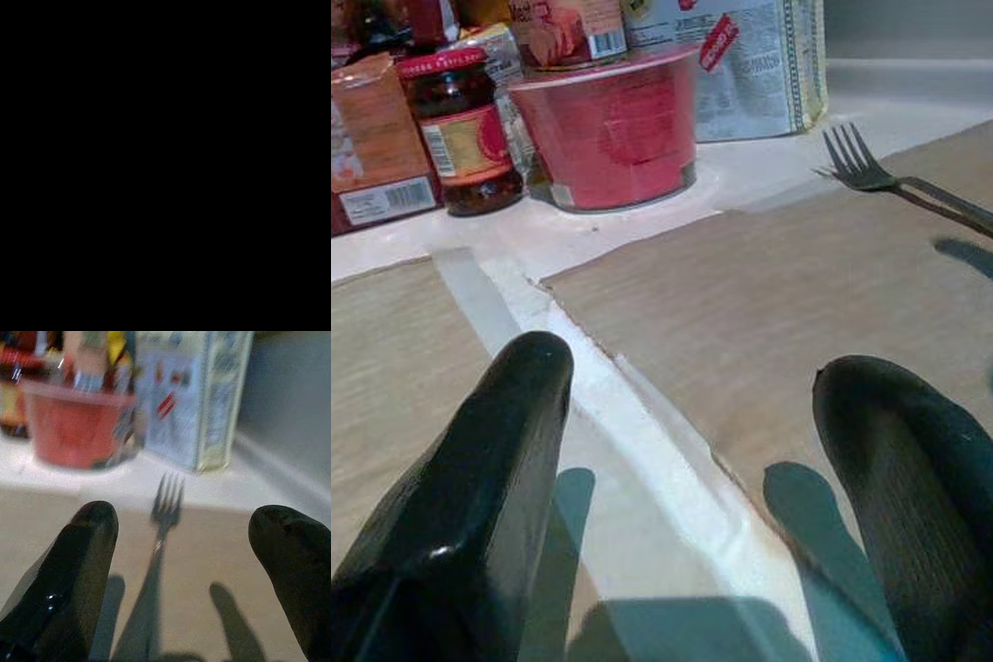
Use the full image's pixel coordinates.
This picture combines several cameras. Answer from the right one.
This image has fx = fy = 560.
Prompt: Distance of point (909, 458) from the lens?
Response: It's about 7.4 cm away.

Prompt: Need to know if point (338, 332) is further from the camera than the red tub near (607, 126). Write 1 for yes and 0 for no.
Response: 0

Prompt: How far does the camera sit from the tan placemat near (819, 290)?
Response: It's about 22.5 cm away.

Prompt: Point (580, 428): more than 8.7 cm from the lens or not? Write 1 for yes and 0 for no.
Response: 1

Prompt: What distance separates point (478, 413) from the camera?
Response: 7.5 cm, roughly.

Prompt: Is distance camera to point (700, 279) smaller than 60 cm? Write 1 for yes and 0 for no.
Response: 1

